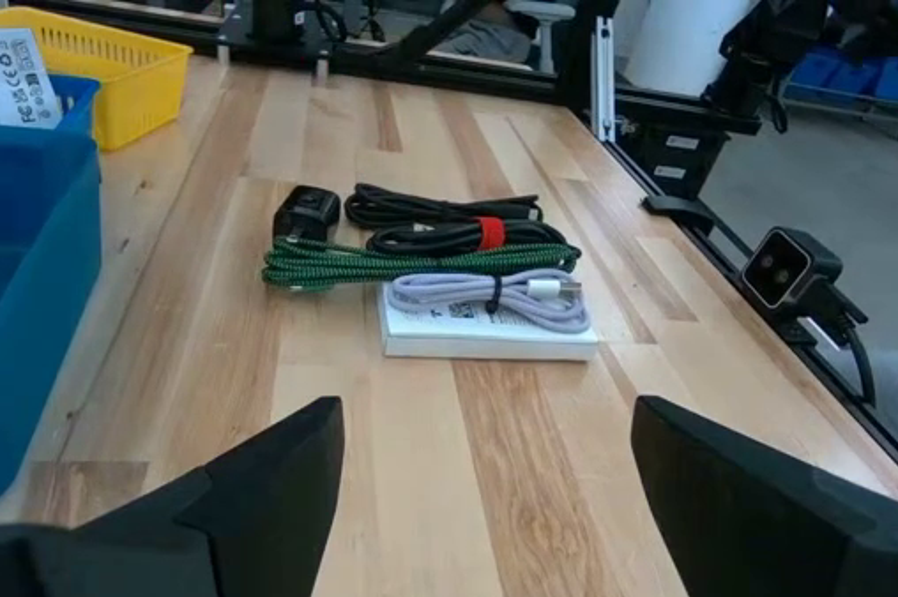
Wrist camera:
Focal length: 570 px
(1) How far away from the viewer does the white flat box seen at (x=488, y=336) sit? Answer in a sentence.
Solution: It's about 12.7 inches away.
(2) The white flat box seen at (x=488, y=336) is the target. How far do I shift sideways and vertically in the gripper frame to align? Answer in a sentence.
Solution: Go 0.6 inches right and 2.4 inches down.
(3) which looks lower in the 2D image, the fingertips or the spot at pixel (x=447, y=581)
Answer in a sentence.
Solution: In the 2D image, the spot at pixel (x=447, y=581) appears lower than the fingertips.
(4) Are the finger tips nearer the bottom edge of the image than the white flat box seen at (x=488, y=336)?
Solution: Yes.
